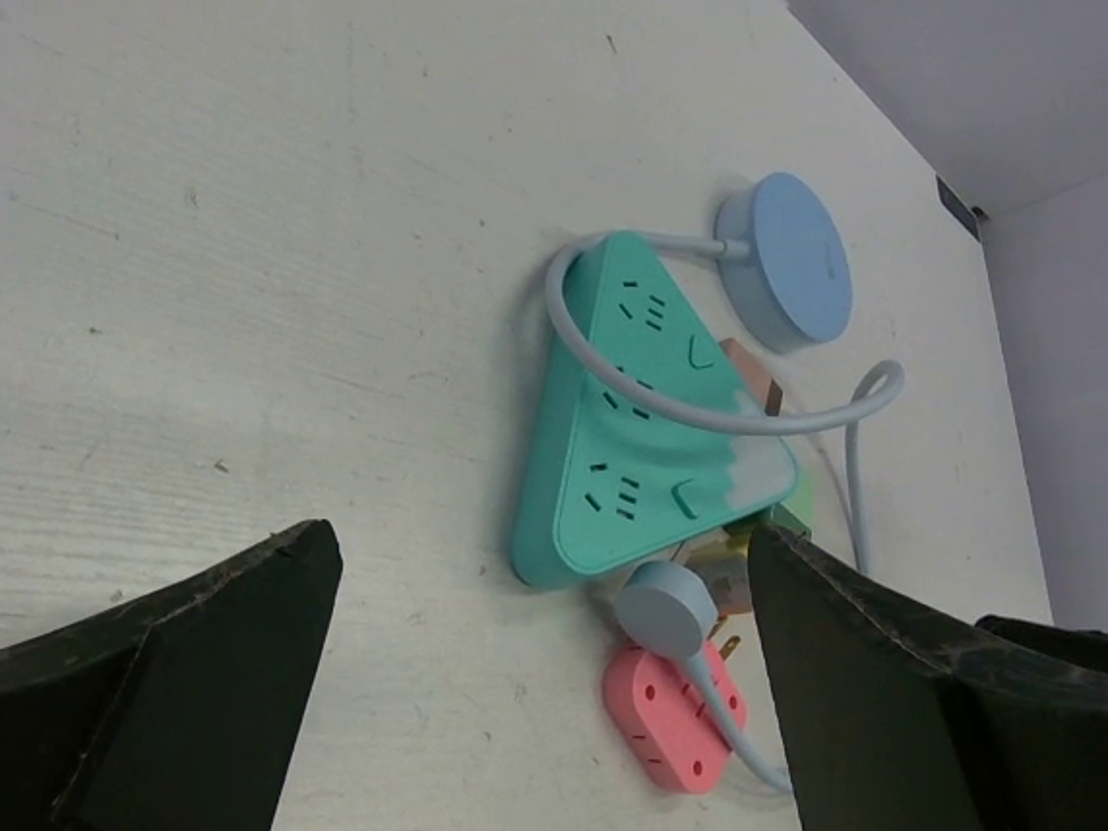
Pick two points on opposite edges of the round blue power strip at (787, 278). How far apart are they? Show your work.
True size ~ 9.2 cm
Endpoints: (757, 185), (809, 343)
Apparent size = sqrt((809 - 757)**2 + (343 - 185)**2) = 166 px
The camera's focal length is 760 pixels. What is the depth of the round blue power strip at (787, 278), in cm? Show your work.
Depth = focal length * true size / apparent size = 760 * 9.2 / 166 = 42.1 cm
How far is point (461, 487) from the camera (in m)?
0.270
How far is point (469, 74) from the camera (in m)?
0.317
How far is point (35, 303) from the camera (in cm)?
19.0
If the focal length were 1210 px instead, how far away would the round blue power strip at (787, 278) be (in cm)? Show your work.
Depth = focal length * true size / apparent size = 1210 * 9.2 / 166 = 67.1 cm
